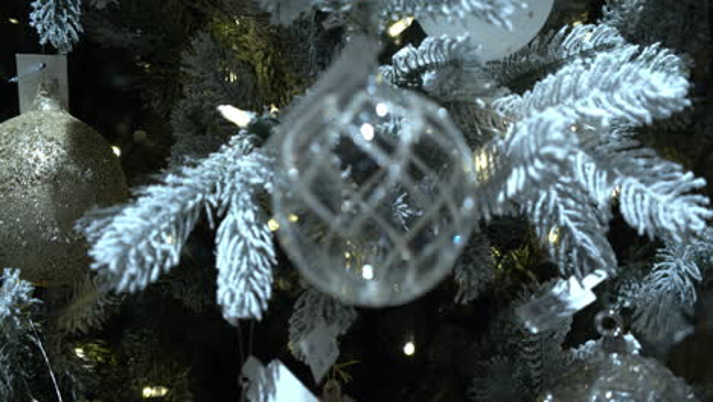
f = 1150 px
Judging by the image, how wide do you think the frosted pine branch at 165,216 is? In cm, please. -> 2.8 centimeters
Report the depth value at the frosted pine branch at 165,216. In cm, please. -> 48.1 centimeters
